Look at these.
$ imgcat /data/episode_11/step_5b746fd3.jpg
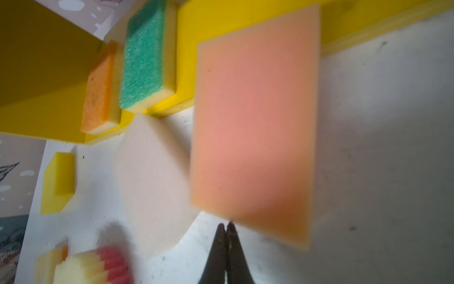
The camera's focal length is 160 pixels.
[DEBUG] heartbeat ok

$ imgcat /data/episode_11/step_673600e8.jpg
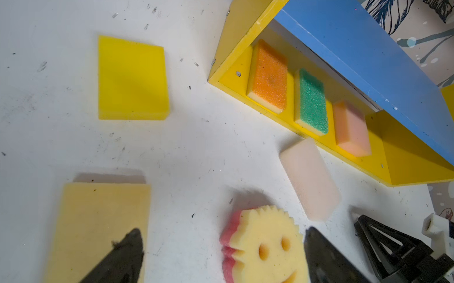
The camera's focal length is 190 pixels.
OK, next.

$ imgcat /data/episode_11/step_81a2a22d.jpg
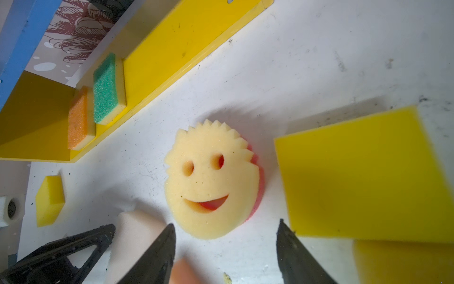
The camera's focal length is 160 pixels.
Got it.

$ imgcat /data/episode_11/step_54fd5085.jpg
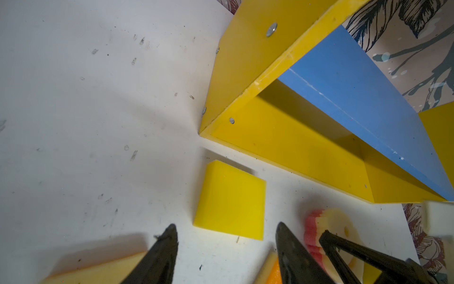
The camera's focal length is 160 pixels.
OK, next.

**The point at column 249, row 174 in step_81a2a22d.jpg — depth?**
around 5.1 in

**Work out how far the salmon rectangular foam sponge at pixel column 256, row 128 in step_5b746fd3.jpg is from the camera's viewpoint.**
around 3.3 in

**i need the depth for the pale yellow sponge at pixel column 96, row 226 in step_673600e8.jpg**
around 6.5 in

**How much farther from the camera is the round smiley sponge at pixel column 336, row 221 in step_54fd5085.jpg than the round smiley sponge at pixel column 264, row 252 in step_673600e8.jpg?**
1.5 in

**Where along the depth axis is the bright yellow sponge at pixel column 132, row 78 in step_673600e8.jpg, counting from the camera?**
around 8.2 in

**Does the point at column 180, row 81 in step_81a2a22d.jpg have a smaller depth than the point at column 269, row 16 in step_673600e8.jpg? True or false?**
false

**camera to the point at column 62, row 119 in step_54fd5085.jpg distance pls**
around 5.9 in

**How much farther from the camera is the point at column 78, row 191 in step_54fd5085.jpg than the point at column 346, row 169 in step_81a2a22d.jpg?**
1.5 in

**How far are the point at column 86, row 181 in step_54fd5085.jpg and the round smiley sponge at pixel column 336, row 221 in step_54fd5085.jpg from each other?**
around 13.7 in

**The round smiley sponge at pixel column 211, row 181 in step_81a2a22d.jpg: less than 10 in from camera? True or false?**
true

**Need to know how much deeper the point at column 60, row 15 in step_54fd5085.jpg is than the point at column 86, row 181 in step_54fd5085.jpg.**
around 1.3 in

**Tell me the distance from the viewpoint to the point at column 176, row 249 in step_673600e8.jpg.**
around 8.4 in

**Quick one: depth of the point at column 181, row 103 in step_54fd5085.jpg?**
around 8.8 in

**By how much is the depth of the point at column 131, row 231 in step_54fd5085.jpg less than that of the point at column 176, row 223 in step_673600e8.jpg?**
2.6 in

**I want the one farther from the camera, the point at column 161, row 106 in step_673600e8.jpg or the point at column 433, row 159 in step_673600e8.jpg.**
the point at column 433, row 159 in step_673600e8.jpg

